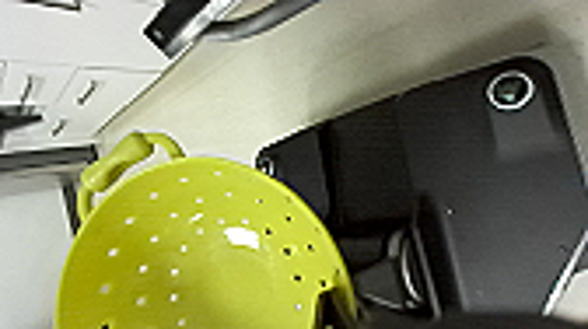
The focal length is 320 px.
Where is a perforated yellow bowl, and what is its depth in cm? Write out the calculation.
Position in the image: (204, 253)
Edges: (75, 243), (330, 243)
Apparent span = 330 − 75 = 255 px
True span ≈ 12.8 cm
Distance from the camera = focal length × true span / apparent span = 320 × 12.8 / 255 = 16.1 cm
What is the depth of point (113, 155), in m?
0.217
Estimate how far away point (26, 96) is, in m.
1.287
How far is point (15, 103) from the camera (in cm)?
132.1
